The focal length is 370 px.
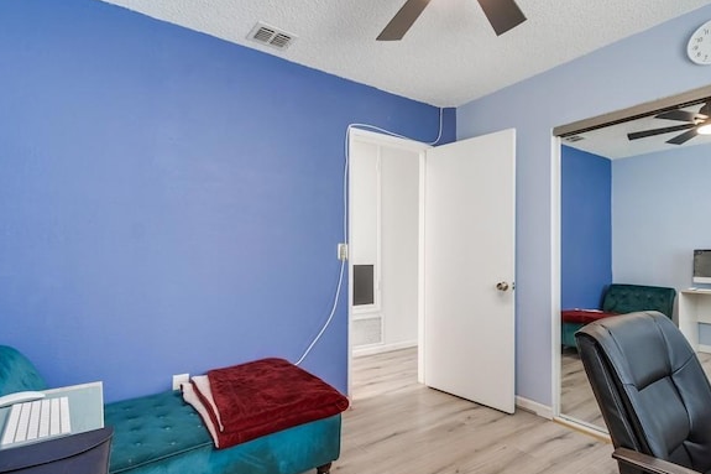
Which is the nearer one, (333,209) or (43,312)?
(43,312)

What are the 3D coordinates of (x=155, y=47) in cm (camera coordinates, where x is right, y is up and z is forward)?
(-119, 112, 223)

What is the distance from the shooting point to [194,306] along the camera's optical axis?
230 cm

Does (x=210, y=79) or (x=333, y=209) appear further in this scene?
(x=333, y=209)

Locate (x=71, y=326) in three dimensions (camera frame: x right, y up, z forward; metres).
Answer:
(-1.49, -0.47, 1.95)

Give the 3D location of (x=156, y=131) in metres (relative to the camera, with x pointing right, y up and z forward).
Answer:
(-1.18, 0.62, 2.22)

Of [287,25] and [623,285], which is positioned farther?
[623,285]

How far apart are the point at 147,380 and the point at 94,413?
111cm

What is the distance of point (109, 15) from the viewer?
2096 millimetres

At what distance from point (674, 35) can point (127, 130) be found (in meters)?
3.24

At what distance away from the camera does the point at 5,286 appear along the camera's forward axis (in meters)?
1.81

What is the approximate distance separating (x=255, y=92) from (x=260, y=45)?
300mm

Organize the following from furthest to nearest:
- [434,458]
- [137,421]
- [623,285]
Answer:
[623,285] > [434,458] > [137,421]

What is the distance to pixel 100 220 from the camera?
2.05 metres

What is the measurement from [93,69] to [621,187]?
3.53 metres

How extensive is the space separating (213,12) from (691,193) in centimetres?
311

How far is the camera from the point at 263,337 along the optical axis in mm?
2551

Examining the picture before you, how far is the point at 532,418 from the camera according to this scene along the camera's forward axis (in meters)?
2.75

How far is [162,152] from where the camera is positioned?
88.1 inches

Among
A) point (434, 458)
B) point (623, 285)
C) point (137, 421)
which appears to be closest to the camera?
point (137, 421)

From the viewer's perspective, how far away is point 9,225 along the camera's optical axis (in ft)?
6.00

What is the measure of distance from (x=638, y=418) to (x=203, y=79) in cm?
271

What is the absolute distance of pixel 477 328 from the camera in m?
3.06
